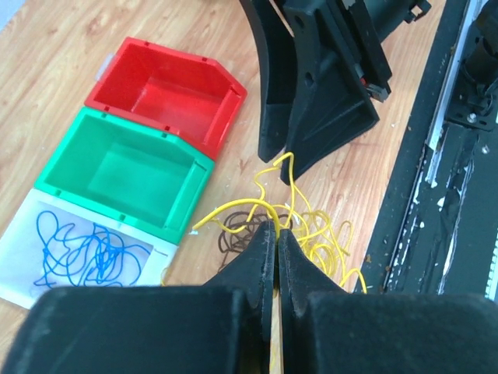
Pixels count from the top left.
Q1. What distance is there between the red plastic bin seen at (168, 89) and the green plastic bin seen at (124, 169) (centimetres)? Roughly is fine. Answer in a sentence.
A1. In the real scene, the red plastic bin seen at (168, 89) and the green plastic bin seen at (124, 169) are separated by 14 cm, point to point.

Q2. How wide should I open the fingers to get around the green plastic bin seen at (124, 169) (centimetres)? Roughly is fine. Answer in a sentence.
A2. For the green plastic bin seen at (124, 169), the width is 12 cm.

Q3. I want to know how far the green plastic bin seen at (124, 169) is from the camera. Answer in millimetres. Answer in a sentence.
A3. The green plastic bin seen at (124, 169) is at a depth of 491 mm.

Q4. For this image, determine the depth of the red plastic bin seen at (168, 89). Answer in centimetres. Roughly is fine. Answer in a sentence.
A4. The z-distance from the camera to the red plastic bin seen at (168, 89) is 53 cm.

